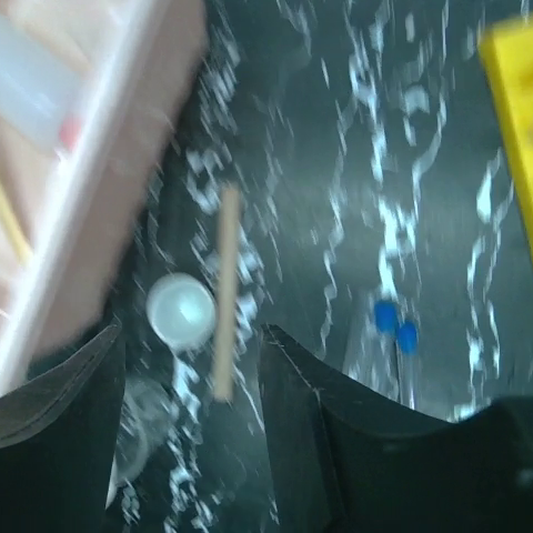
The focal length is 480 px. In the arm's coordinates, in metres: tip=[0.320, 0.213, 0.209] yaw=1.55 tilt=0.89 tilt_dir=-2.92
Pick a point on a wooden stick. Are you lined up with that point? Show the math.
Wooden stick: pixel (227, 232)
Spot straight below the gripper: (260, 293)
Error right in the picture: about -0.022 m
Error up in the picture: about 0.042 m
Picture right, in the arm's axes = (cos(yaw), sin(yaw)) = (cos(1.55), sin(1.55)) = (0.021, 1.000)
Picture up, in the arm's axes = (-sin(yaw), cos(yaw)) = (-1.000, 0.021)
Move = error right * picture right + error up * picture up = -0.022 * (0.021, 1.000) + 0.042 * (-1.000, 0.021) = (-0.042, -0.021) m
New position = tip + move = (0.320, 0.213) + (-0.042, -0.021) = (0.278, 0.192) m
Distance to move = sqrt((-0.042)^2 + (-0.021)^2) = 0.047 m
Lined up (within 0.02 m)? 0.047 >= 0.02, so no
